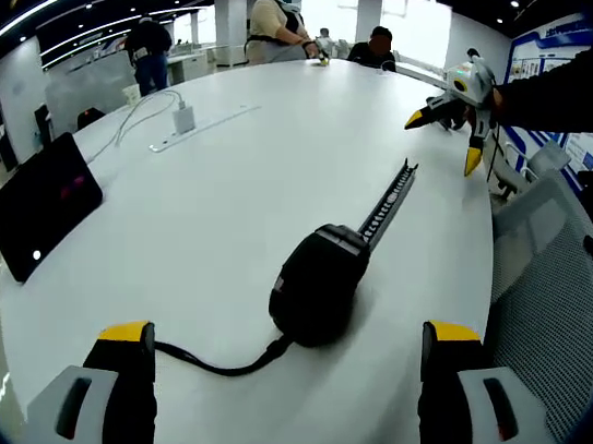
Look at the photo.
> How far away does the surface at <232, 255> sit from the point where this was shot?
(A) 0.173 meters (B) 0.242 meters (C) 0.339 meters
(B)
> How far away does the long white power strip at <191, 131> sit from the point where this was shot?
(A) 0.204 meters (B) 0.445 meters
(B)
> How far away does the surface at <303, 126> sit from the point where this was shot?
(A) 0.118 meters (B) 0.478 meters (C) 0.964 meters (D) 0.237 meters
(B)
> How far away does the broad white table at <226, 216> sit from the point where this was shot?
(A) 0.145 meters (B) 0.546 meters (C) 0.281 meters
(C)
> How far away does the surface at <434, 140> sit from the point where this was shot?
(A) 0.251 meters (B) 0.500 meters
(B)
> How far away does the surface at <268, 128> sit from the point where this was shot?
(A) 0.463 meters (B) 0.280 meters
(A)
